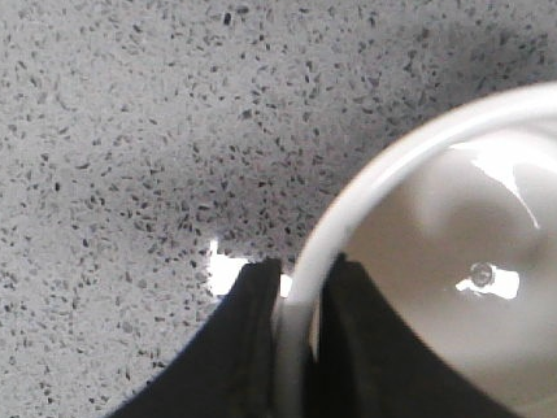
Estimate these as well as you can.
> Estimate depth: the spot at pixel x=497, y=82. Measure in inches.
7 in
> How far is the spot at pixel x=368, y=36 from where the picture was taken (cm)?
18 cm
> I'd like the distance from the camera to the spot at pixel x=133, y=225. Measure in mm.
196 mm
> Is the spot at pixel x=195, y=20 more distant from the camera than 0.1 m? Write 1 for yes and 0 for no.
1
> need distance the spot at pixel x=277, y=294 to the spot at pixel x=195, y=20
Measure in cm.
11 cm
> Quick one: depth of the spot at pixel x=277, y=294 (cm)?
11 cm
